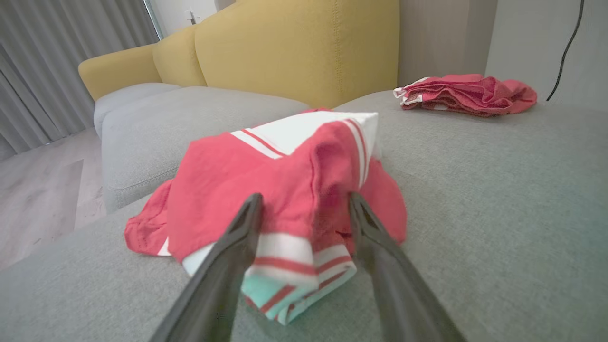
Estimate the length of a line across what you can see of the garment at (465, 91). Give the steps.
True span ≈ 5.3 cm
Opposite edges: (463, 112), (467, 74)
Span in the image = √((467 - 463)² + (112 - 74)²) = 38 px
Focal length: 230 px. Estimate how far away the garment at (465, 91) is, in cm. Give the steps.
Distance = focal length × true span / span in the image = 230 × 5.3 / 38 = 32.1 cm
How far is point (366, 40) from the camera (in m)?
0.620
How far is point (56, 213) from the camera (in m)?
1.066
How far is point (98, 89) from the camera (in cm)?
203.3
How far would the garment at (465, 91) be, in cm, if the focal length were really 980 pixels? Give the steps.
Distance = focal length × true span / span in the image = 980 × 5.3 / 38 = 136.7 cm
